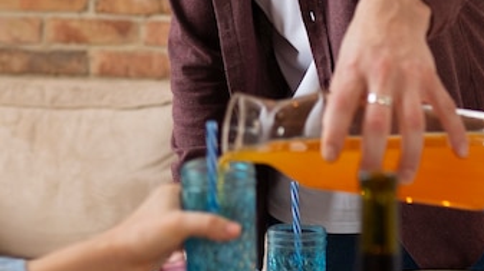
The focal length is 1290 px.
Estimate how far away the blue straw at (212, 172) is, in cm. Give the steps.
Edges: (212, 120), (212, 212)
Real span ~ 7.8 cm
Span in the image = 212 - 120 = 92 px
Distance from the camera = focal length * real span / span in the image = 1290 * 7.8 / 92 = 109.4 cm
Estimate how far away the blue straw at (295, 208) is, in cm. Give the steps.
Edges: (294, 181), (296, 236)
Real span ~ 6.4 cm
Span in the image = sqrt((296 - 294)**2 + (236 - 181)**2) = 55 px
Distance from the camera = focal length * real span / span in the image = 1290 * 6.4 / 55 = 150.1 cm
